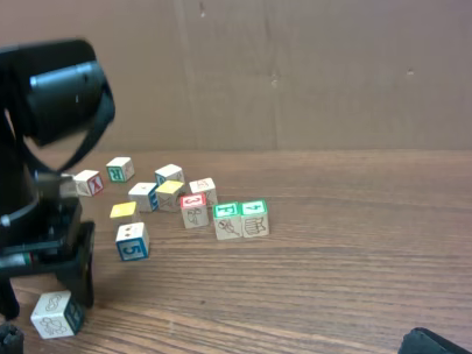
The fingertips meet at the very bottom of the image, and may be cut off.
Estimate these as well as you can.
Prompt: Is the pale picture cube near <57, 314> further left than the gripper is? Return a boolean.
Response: true

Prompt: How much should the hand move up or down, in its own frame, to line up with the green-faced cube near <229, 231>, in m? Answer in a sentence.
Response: In the gripper frame, the vertical correction needed to align with the green-faced cube near <229, 231> is 0.132 metres down.

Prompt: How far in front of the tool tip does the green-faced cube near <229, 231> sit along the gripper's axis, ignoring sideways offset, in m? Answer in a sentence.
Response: In the pointing direction, the distance still to close between the jaws and the green-faced cube near <229, 231> is 0.310 metres.

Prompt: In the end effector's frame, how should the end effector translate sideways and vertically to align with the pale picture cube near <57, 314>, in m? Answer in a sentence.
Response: The in-plane displacement from the gripper axis to the pale picture cube near <57, 314> amounts to 0.143 metres to the left and 0.149 metres down.

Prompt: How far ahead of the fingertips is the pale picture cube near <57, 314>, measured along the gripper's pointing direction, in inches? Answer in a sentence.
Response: Depth-wise, along the approach, the pale picture cube near <57, 314> lies in front of the fingers by 7.3 inches.

